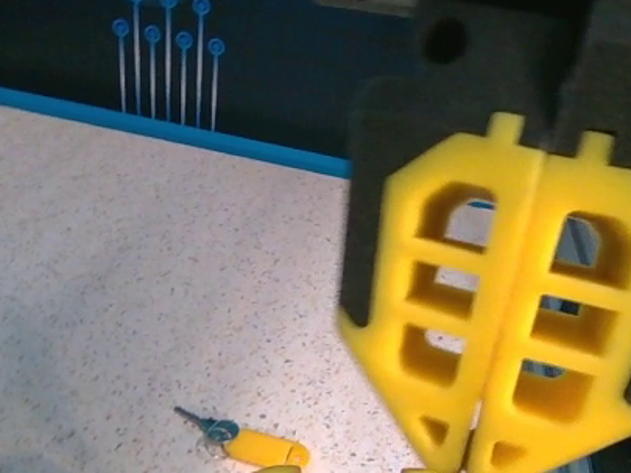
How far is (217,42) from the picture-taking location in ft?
2.218

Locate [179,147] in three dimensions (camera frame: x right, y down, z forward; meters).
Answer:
(-0.143, -0.094, 0.657)

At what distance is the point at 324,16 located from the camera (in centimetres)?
63.8

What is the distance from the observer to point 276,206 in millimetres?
574

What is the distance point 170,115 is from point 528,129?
695 millimetres

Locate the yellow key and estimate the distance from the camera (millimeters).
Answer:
(262, 445), 329 millimeters

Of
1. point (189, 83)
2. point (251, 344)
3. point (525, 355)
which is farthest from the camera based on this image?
point (189, 83)

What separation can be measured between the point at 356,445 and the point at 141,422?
0.402 feet

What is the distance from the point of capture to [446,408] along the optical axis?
0.307 ft

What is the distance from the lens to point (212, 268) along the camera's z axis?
476mm

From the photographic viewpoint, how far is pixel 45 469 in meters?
0.306

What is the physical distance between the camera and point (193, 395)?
1.179 ft

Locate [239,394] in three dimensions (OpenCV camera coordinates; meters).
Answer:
(-0.046, 0.096, 0.365)

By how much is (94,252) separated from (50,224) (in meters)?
0.056

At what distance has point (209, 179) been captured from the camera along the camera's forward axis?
1.981 ft

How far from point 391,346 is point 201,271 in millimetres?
390

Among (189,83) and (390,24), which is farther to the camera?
(189,83)

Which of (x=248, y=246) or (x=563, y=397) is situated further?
(x=248, y=246)
